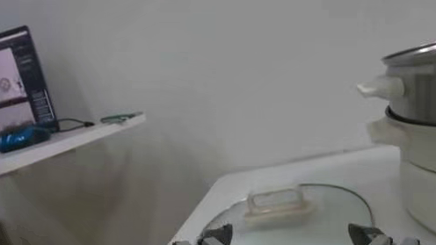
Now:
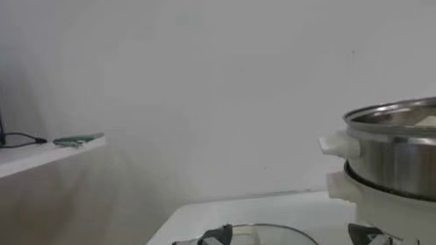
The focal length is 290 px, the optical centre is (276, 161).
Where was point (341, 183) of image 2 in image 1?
[383, 128]
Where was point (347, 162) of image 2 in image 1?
[389, 108]
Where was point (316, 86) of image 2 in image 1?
[348, 40]
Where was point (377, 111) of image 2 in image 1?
[417, 52]
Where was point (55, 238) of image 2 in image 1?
[112, 214]
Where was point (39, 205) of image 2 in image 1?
[94, 185]
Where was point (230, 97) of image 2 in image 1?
[260, 61]
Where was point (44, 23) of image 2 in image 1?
[77, 10]
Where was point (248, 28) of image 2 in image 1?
out of view
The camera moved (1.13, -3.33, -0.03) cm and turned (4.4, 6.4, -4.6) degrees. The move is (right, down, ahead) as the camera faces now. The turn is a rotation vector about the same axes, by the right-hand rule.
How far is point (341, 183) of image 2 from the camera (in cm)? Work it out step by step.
In image 1: (383, 128)
Lens distortion: small
Without the rotation = (383, 128) rotated by (-4.4, -6.4, 4.6) degrees = (348, 158)
Disparity in y = 158 − 183 = -25 px
Pixels from centre = 158 − 161 = -3 px
Depth = (focal length × move down − pixels from centre × move ahead) / disparity = (290 × (-3.33) − (-3) × (-0.03)) / (-25) = (-965.7 − 0.09) / (-25) = -965.79 / (-25) = 38.6 cm
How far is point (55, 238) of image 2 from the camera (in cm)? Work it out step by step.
In image 1: (112, 214)
Lens distortion: small
Without the rotation = (112, 214) rotated by (-4.4, -6.4, 4.6) degrees = (58, 226)
Disparity in y = 226 − 238 = -12 px
Pixels from centre = 226 − 161 = 65 px
Depth = (focal length × move down − pixels from centre × move ahead) / disparity = (290 × (-3.33) − 65 × (-0.03)) / (-12) = (-965.7 − (-1.95)) / (-12) = -963.75 / (-12) = 80.3 cm
